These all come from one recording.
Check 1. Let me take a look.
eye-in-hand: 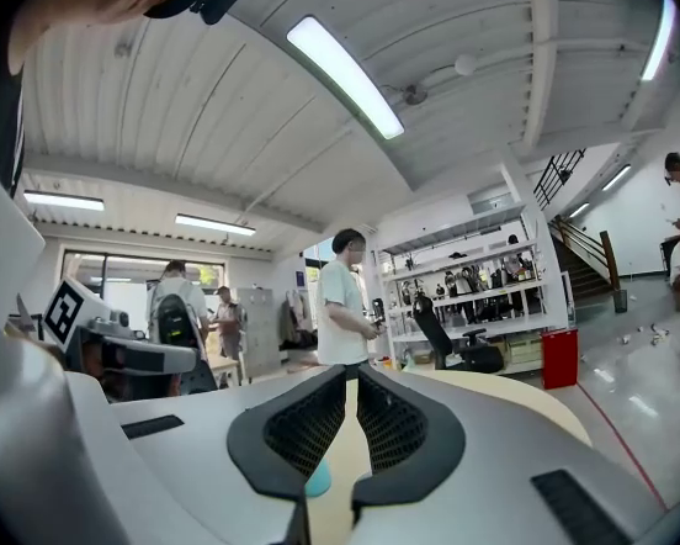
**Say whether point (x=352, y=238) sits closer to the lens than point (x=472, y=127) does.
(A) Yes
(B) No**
A

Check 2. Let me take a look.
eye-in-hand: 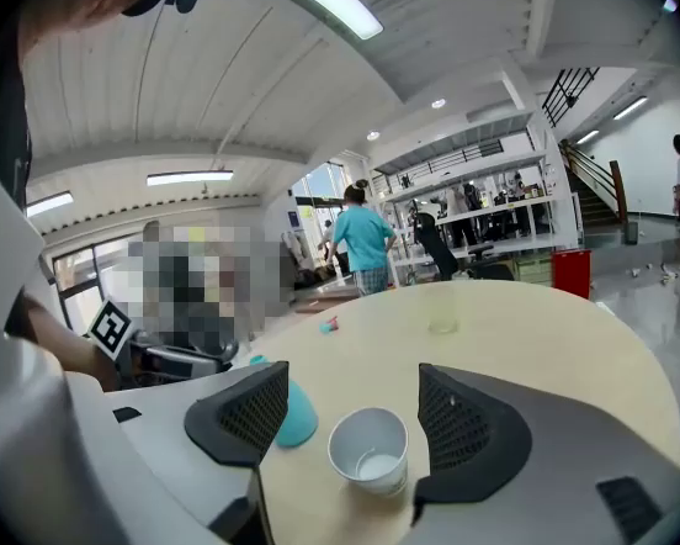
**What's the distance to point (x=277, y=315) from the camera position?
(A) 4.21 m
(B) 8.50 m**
A

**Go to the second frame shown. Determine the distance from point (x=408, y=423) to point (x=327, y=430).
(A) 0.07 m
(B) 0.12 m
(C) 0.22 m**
B

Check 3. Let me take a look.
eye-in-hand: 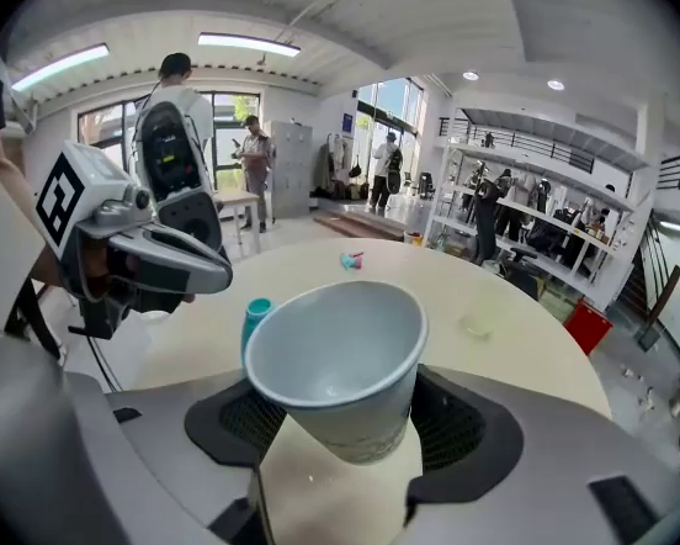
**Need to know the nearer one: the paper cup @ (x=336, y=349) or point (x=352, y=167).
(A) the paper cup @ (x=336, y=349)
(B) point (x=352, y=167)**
A

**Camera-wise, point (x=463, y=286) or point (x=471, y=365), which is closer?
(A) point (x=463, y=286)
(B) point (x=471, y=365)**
B

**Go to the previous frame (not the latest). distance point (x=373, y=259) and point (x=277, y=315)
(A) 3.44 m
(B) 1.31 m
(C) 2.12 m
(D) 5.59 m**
A

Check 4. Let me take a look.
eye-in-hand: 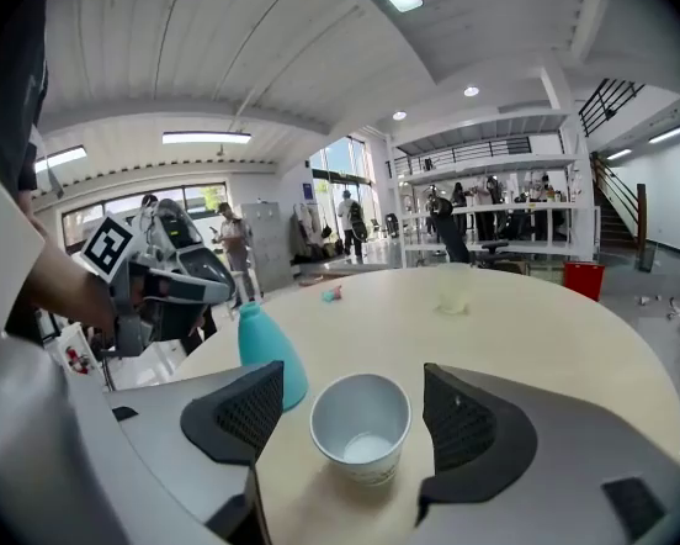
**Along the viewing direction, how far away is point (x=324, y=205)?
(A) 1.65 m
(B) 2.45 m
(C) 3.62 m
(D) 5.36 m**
D

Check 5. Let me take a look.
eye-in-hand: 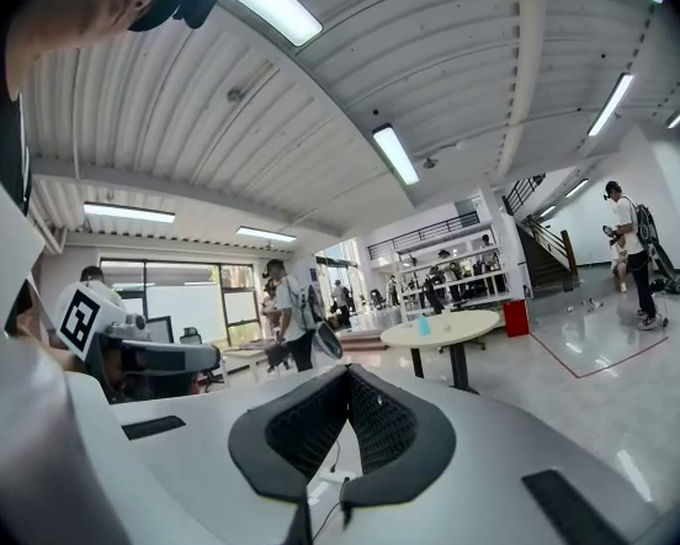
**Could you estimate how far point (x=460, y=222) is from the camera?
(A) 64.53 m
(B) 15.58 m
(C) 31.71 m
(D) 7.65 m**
D

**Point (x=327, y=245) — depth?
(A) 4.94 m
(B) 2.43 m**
A

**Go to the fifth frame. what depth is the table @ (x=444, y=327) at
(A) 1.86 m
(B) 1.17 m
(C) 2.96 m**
B

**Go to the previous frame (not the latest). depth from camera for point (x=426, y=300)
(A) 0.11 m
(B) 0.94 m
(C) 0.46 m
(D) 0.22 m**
C

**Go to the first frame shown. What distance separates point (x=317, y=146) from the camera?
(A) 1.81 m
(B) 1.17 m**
A

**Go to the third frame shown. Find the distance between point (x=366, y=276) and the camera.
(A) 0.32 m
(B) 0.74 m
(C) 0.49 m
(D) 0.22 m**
C

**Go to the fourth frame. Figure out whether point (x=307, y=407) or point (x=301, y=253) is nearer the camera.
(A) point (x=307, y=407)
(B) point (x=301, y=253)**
A

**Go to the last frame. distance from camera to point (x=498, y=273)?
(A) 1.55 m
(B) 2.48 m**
B

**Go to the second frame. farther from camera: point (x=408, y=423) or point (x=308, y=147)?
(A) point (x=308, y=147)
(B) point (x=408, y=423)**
A

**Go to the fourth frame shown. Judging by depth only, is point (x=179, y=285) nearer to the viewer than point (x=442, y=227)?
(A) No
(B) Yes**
B

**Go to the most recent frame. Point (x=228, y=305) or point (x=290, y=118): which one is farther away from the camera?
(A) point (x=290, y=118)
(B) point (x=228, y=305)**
B

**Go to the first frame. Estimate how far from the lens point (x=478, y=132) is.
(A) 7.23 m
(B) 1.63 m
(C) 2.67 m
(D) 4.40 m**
B

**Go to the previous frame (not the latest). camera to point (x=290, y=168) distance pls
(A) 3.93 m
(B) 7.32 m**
A

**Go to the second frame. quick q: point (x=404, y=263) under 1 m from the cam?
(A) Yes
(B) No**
B

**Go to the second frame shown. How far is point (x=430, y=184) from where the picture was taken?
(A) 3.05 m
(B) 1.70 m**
B

